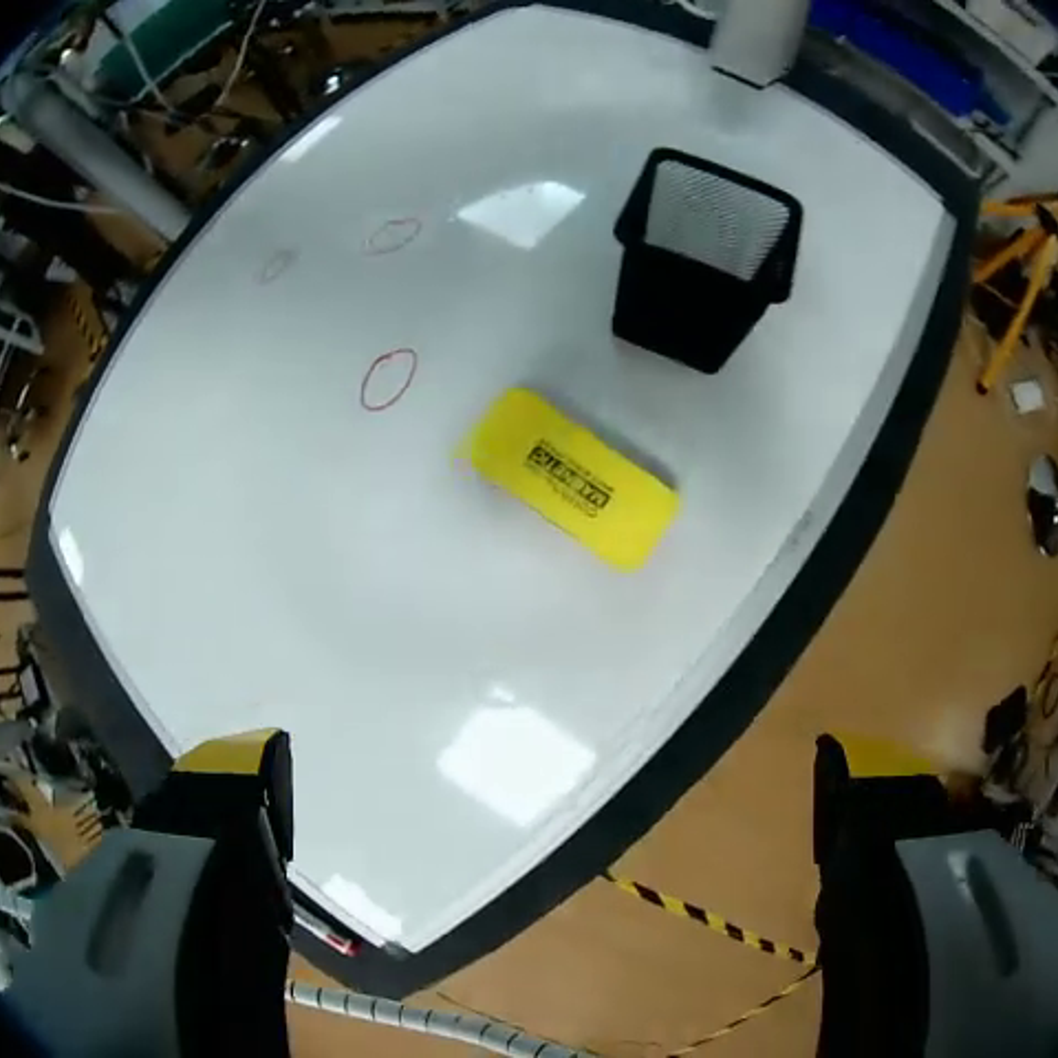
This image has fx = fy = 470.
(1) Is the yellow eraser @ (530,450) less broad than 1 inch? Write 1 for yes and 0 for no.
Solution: 0
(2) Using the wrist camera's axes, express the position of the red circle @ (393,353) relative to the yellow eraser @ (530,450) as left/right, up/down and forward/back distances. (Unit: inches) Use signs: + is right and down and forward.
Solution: [-3.5, -2.8, +1.3]
